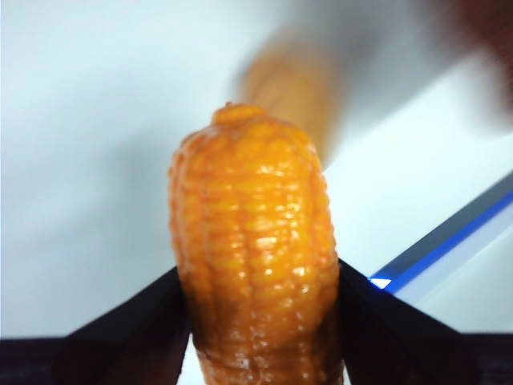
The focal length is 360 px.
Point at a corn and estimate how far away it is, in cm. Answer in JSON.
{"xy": [252, 249], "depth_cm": 8.9}
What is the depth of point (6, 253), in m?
0.238
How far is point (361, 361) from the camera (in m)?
0.099
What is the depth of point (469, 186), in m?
0.329
